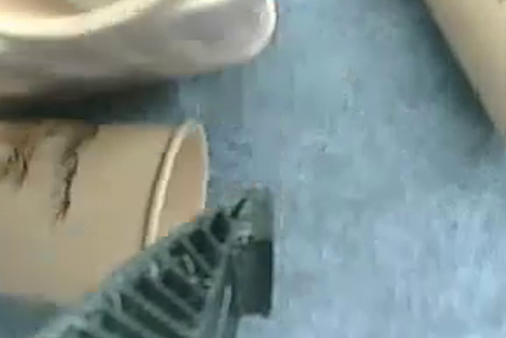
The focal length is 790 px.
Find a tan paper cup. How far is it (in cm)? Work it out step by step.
Location: (18, 209)
Opposite edges: (43, 298), (45, 121)
Span in the image = √((45 - 43)² + (298 - 121)²) = 177 px
True span ≈ 5.7 cm
Distance = focal length · true span / span in the image = 790 · 5.7 / 177 = 25.4 cm
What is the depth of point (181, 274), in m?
0.11
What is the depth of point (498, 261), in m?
0.30
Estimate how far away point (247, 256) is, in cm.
11.7
